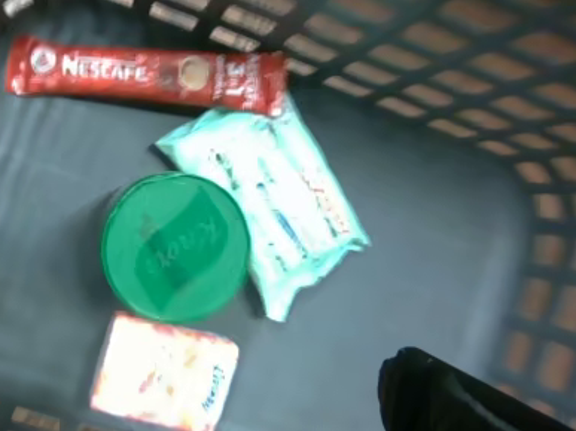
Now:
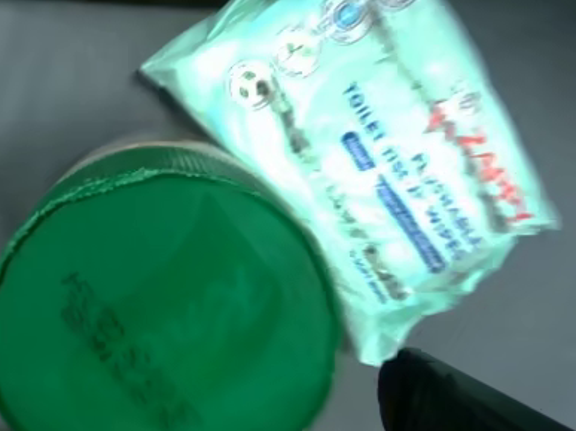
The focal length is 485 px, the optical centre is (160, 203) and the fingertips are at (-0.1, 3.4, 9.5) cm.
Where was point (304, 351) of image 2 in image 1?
[237, 255]
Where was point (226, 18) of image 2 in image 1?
[201, 122]
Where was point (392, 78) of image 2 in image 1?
[279, 157]
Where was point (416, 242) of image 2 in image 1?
[294, 241]
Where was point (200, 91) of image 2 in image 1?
[186, 156]
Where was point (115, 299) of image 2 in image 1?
[161, 226]
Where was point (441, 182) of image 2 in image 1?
[305, 211]
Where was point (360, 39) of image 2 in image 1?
[265, 137]
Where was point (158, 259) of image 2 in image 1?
[179, 210]
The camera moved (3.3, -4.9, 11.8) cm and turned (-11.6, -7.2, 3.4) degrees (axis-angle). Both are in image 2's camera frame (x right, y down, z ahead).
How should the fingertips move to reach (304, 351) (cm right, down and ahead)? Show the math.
In image 1: (237, 255)
Lens distortion: small
Corrected for the turn = (237, 255) rotated by (11.6, 7.2, -3.4) degrees = (301, 150)
Shift in y = 150 − 351 = -201 px
Pixels from centre = 150 − 203 = -53 px
Depth = (focal length × move down − pixels from centre × move ahead) / shift = (485 × (-4.9) − (-53) × 11.8) / (-201) = (-2376.5 − (-625.4)) / (-201) = -1751.1 / (-201) = 8.7 cm
Right of the camera = (x − centre x) × depth / focal length = (304 − 160) × 8.7 / 485 = 2.6 cm
Down from the camera = (y − centre y) × depth / focal length = (351 − 203) × 8.7 / 485 = 2.7 cm
From the fingertips = (right, down, depth) − fingertips = (2.6, 2.7, 8.7) − (-0.1, 3.4, 9.5) = (2.7, -0.7, -0.8) cm
Between the fingers? maybe
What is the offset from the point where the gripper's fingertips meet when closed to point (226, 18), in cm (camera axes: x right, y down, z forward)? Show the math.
In image 1: (201, 122)
Lens distortion: small
Corrected for the turn = (201, 122) rotated by (11.6, 7.2, -3.4) degrees = (259, 9)
Shift in x = 259 − 226 = 33 px
Pixels from centre = 259 − 160 = 99 px
Depth = (focal length × move right − pixels from centre × move ahead) / shift = (485 × 3.3 − 99 × 11.8) / 33 = (1600.5 − 1168.2) / 33 = 432.3 / 33 = 13.1 cm
Right of the camera = (x − centre x) × depth / focal length = (226 − 160) × 13.1 / 485 = 1.8 cm
Down from the camera = (y − centre y) × depth / focal length = (18 − 203) × 13.1 / 485 = -5.0 cm
From the fingertips = (right, down, depth) − fingertips = (1.8, -5.0, 13.1) − (-0.1, 3.4, 9.5) = (1.9, -8.4, 3.6) cm
Between the fingers? no
